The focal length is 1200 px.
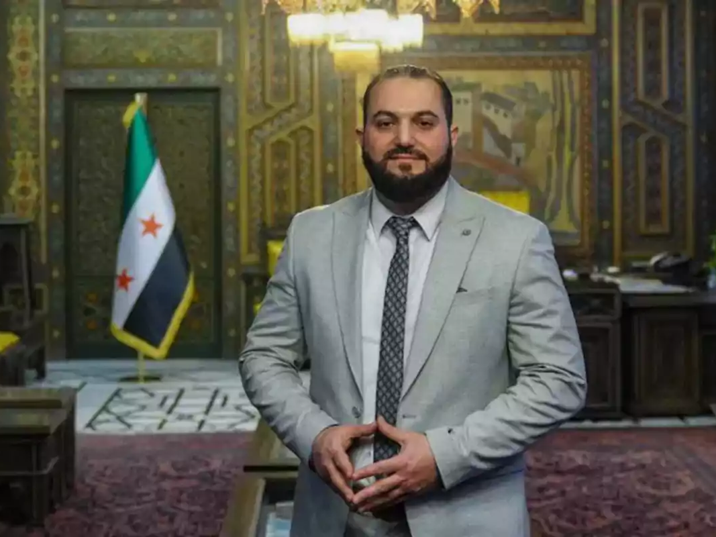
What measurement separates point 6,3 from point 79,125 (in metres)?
1.06

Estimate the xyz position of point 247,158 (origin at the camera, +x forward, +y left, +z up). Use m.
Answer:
(9.23, 0.85, 0.84)

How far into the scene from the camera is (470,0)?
652 centimetres

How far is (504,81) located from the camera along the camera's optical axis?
921 centimetres

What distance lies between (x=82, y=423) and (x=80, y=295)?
2.45 metres

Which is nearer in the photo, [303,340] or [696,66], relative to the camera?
[303,340]

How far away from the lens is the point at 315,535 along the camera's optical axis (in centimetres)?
196

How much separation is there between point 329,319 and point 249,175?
7.38m

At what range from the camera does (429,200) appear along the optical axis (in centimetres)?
196

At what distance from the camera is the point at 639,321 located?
23.1ft

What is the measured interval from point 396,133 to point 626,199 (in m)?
7.72

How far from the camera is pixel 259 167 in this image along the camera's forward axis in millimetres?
9230

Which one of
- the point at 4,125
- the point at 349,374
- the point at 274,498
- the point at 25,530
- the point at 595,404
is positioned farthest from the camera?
the point at 4,125

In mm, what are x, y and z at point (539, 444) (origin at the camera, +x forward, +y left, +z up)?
(6437, -972, -942)

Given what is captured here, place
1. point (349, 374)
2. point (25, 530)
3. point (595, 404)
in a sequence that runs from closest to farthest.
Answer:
point (349, 374) < point (25, 530) < point (595, 404)

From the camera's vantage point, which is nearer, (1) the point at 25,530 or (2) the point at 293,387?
(2) the point at 293,387

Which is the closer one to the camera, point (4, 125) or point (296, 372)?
point (296, 372)

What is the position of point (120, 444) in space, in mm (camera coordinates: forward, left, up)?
(6533, 1292, -958)

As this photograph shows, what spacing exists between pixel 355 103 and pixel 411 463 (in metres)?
7.61

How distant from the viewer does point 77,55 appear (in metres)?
9.21

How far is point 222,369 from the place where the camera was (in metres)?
9.00

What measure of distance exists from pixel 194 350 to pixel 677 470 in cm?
461

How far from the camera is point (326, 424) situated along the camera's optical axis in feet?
6.17
